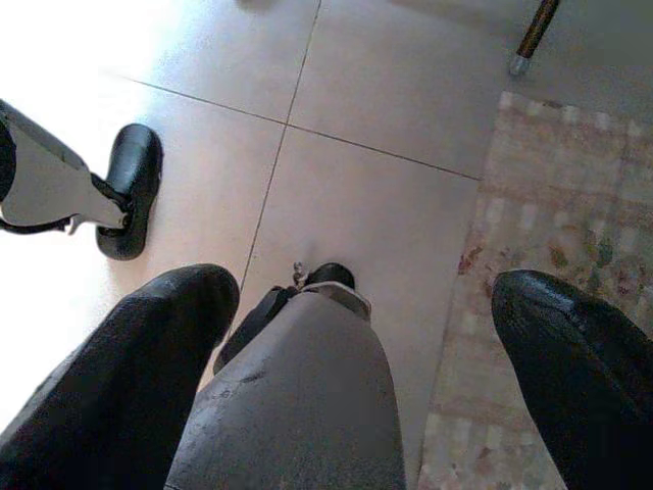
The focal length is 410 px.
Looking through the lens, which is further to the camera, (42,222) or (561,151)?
(561,151)

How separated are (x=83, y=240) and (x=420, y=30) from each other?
1.865ft

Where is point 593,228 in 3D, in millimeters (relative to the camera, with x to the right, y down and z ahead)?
(393, -18, 607)

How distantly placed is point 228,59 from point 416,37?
0.27m

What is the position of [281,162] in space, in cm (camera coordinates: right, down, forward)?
(-6.6, -11.1, 59.2)

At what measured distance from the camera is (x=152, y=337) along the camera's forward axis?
67mm

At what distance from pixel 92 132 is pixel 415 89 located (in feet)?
1.53

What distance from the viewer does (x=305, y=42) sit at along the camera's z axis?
1.916 feet

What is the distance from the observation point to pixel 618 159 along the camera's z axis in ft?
1.99

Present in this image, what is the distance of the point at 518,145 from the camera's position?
602 mm

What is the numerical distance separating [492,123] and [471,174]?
0.261 feet

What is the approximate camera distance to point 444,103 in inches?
23.42

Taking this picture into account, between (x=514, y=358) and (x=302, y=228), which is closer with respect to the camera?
(x=514, y=358)

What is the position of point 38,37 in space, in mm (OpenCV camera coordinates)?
(-406, -286, 581)

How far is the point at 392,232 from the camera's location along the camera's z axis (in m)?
0.60

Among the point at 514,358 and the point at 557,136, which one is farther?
the point at 557,136

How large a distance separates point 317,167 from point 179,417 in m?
0.53

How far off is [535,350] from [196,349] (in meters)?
0.07

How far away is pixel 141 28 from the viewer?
0.58 m

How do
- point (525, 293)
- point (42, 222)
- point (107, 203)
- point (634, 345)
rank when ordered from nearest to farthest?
point (634, 345) → point (525, 293) → point (42, 222) → point (107, 203)

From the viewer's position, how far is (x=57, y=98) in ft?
1.92

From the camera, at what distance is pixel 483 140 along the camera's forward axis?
600 millimetres

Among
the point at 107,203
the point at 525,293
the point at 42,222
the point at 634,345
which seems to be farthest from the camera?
the point at 107,203
